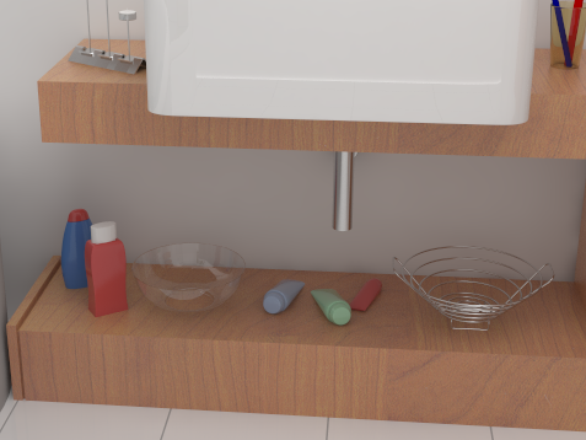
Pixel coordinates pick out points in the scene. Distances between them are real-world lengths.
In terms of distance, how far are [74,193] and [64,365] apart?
0.44 m

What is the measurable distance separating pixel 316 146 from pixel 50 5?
727 millimetres

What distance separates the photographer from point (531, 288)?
2285mm

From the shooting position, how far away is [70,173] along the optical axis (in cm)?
251

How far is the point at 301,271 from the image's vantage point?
100 inches

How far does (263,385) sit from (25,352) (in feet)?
1.66

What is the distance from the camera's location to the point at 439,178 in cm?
245

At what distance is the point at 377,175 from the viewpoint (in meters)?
2.45

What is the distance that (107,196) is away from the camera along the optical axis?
2.52 m

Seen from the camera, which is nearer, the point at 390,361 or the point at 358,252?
the point at 390,361

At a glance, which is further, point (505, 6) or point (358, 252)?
point (358, 252)

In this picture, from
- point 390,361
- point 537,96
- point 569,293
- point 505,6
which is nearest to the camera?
point 505,6

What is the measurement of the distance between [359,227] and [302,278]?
0.57 feet

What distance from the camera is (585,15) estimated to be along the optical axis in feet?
6.92

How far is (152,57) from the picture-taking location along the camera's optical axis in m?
1.83

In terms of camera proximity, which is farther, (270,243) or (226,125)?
(270,243)

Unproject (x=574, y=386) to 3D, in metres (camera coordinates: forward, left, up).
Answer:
(2.22, -0.56, -0.33)

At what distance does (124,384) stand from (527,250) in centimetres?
95

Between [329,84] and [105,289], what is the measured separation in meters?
0.77

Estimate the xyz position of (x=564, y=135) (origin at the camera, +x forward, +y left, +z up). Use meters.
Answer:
(2.02, -0.50, 0.15)

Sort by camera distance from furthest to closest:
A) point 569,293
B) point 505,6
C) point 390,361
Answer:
1. point 569,293
2. point 390,361
3. point 505,6

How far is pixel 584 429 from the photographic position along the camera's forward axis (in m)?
2.25

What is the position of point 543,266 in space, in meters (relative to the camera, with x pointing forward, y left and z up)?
(2.32, -0.53, -0.10)
